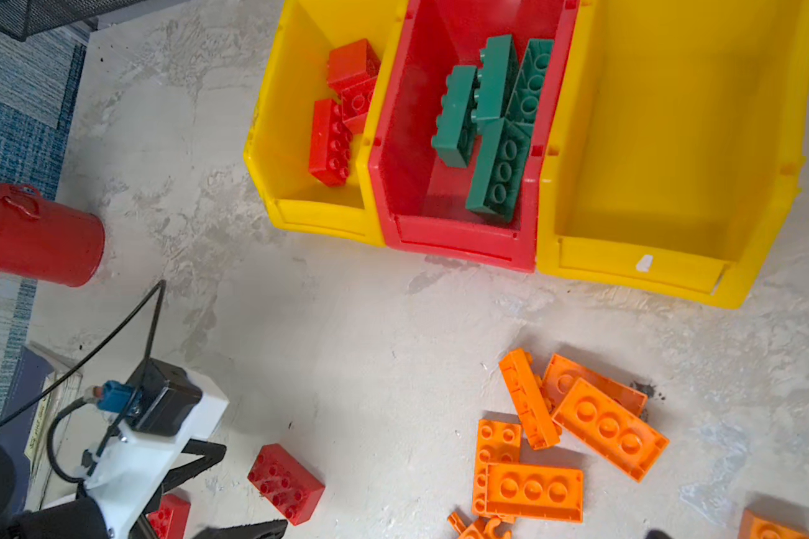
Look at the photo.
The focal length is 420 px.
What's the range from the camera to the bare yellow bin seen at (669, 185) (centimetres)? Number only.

29.0

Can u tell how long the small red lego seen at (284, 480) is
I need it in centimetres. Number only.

6.6

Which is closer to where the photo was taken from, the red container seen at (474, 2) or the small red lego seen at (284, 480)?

red container

